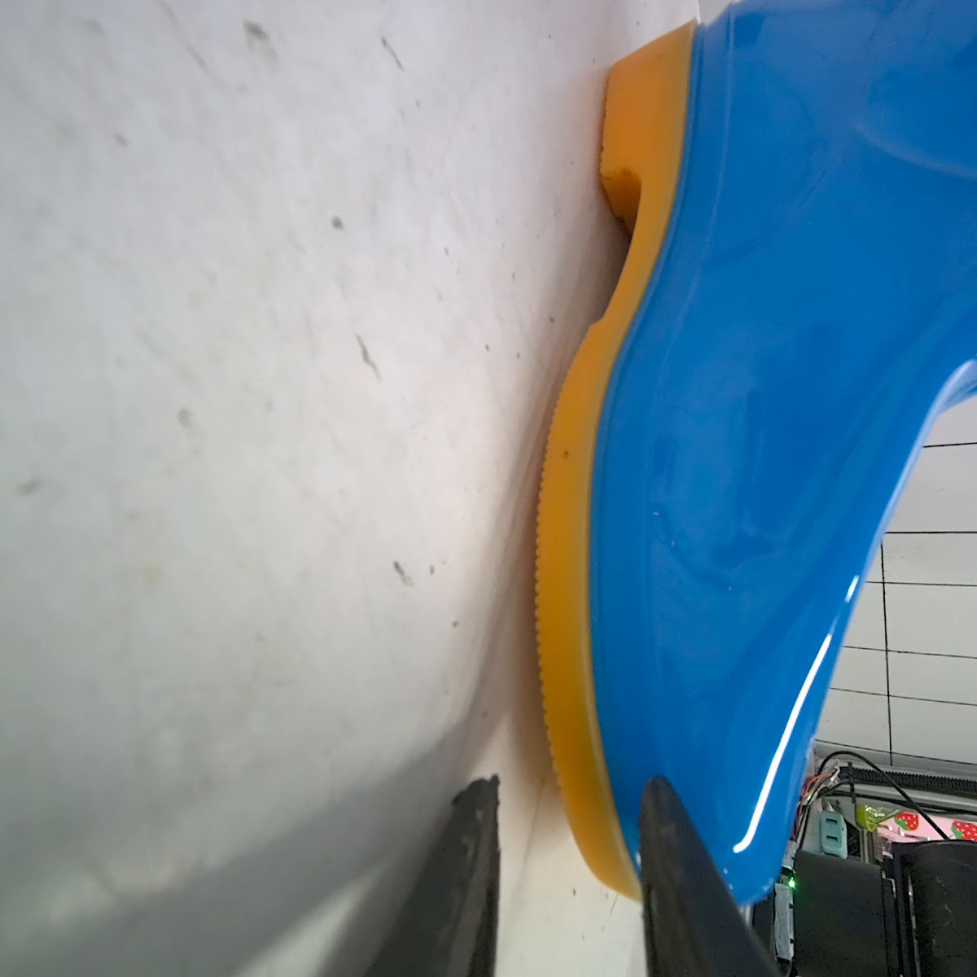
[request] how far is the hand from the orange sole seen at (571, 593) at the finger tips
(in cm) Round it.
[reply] 3
